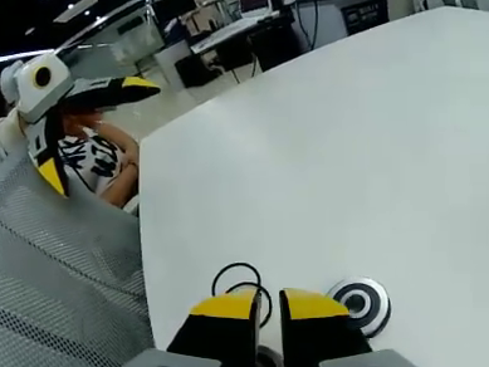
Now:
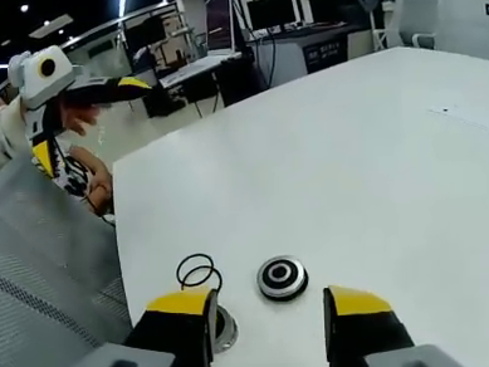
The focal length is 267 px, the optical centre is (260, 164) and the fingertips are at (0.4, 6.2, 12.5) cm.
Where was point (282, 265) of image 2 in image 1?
[358, 292]
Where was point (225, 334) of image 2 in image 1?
out of view
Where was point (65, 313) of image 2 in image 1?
[72, 336]
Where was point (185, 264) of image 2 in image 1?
[223, 276]
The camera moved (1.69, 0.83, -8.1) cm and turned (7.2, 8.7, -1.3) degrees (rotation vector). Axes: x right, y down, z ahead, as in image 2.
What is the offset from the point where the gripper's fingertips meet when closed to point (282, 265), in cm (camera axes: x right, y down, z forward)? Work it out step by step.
In image 1: (358, 292)
Lens distortion: too large to triangulate
Depth by eye ≈ 21.7 cm
Right of the camera ≈ 1.8 cm
Down from the camera ≈ 8.7 cm
From the fingertips = (right, down, depth) − fingertips = (1.8, 8.7, 21.7) − (0.4, 6.2, 12.5) = (1.4, 2.5, 9.2) cm
Would the fingertips close on that exact spot? no
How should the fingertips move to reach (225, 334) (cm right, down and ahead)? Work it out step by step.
In image 1: out of view, so can't triangulate
Depth by eye ≈ 17.3 cm
Right of the camera ≈ -2.7 cm
Down from the camera ≈ 13.1 cm
From the fingertips = (right, down, depth) − fingertips = (-2.7, 13.1, 17.3) − (0.4, 6.2, 12.5) = (-3.1, 6.9, 4.8) cm
Would the fingertips close on that exact spot? no
